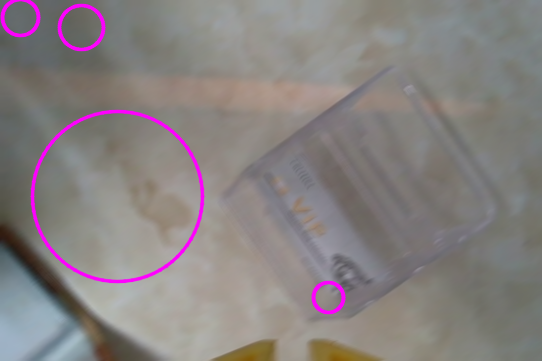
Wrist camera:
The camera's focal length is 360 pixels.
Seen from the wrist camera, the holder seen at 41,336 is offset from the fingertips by 15.3 centimeters to the left.
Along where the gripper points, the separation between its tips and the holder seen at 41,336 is 9.6 centimeters.
